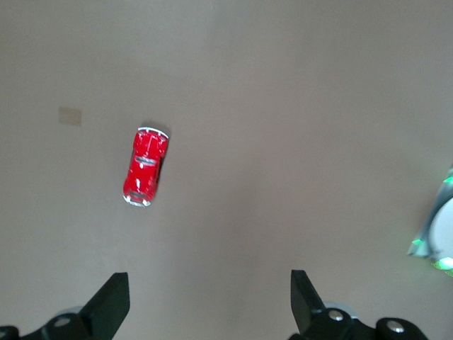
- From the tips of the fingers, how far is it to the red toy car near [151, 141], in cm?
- 26.4 centimetres
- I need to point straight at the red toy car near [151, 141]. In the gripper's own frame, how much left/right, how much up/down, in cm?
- left 9.8 centimetres, up 8.7 centimetres
